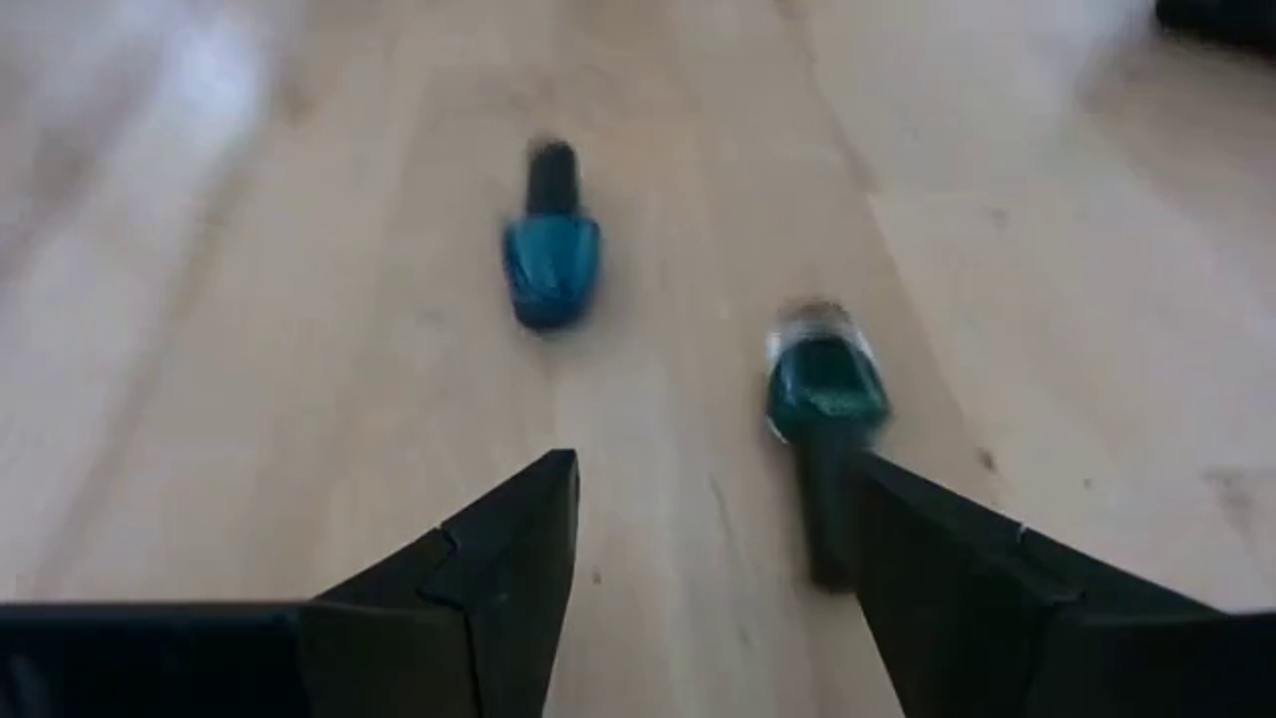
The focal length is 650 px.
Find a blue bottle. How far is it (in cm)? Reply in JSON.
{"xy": [551, 242], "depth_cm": 16.0}
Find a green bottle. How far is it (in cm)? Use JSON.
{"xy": [826, 391], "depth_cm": 13.3}
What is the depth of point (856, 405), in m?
0.13
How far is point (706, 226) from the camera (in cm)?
18.8
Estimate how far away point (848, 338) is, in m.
0.14
